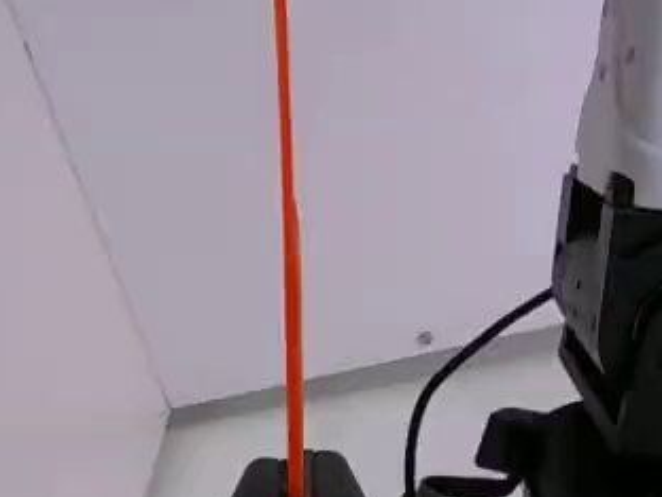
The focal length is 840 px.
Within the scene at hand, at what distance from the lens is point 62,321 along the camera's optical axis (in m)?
0.742

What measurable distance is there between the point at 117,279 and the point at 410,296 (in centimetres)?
31.7

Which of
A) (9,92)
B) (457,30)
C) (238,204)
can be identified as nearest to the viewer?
(9,92)

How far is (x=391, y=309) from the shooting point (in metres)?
0.923

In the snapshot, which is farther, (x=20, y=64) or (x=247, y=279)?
(x=247, y=279)

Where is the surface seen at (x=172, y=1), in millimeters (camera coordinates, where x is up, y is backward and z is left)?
(235, -773, 150)

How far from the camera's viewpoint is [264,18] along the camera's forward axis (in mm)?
783

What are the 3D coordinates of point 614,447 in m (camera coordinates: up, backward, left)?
(-0.059, -0.254, -0.084)

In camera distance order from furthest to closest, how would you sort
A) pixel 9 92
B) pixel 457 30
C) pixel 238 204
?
pixel 238 204, pixel 457 30, pixel 9 92

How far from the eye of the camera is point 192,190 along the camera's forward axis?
855 millimetres

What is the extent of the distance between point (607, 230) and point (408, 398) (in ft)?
2.309

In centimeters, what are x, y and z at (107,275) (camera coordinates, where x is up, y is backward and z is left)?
(-2.7, -87.0, 23.5)

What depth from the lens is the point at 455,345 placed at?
0.944 metres

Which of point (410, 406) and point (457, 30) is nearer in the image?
point (457, 30)

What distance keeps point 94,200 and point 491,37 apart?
17.00 inches

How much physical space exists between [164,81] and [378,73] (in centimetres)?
21.0

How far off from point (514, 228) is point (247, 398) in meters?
0.358

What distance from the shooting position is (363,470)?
84.3 cm

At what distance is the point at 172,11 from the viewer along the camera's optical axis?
777mm

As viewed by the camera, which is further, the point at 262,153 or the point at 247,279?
the point at 247,279

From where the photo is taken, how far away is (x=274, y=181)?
0.854 metres

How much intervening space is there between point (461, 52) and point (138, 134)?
329 mm

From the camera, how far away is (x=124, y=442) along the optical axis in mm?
822
